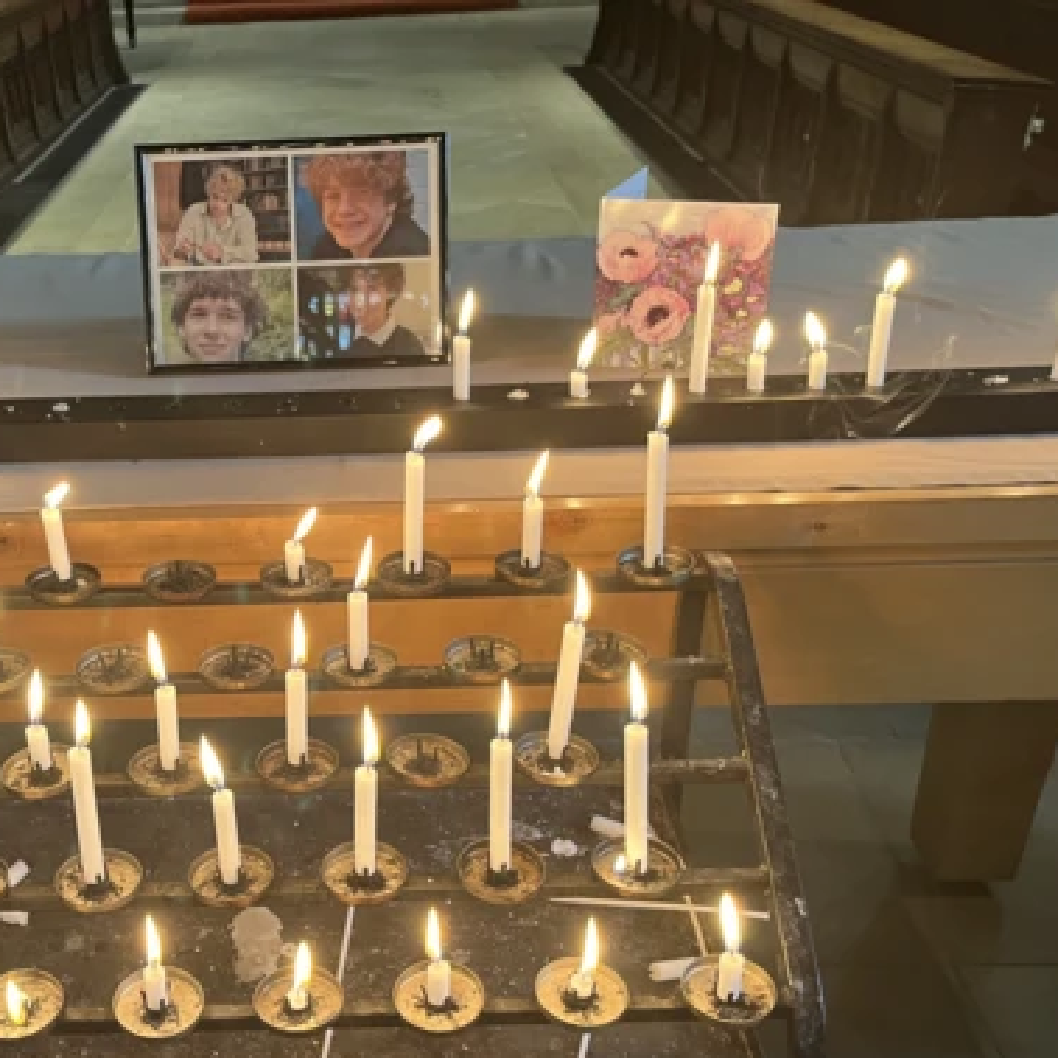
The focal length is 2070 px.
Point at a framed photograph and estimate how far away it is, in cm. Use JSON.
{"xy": [295, 253], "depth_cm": 170.6}
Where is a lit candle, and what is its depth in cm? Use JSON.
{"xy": [636, 771], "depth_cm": 131.8}
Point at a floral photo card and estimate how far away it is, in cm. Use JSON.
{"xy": [673, 278], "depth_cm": 172.4}
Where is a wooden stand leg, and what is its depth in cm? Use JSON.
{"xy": [983, 785], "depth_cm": 228.3}
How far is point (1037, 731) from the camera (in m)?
2.226
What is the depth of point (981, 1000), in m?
2.211
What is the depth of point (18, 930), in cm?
153.7
